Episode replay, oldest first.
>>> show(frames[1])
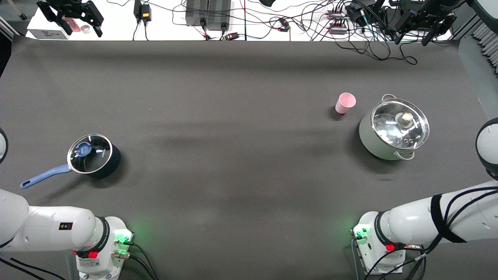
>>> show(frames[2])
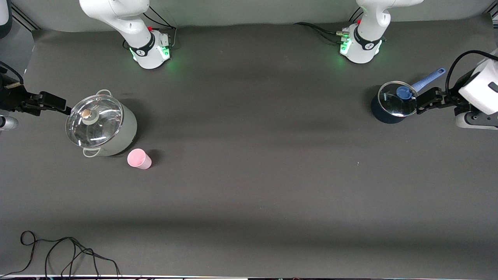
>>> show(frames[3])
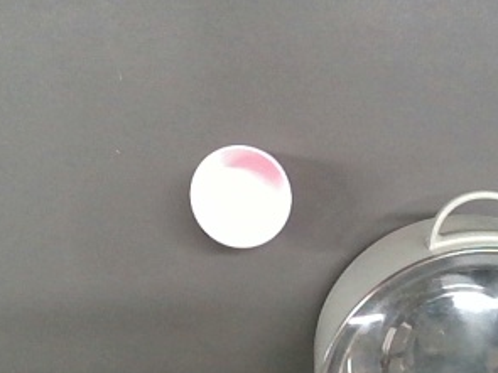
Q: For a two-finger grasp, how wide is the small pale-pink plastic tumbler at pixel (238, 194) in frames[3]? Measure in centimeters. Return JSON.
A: {"answer_cm": 8.4}
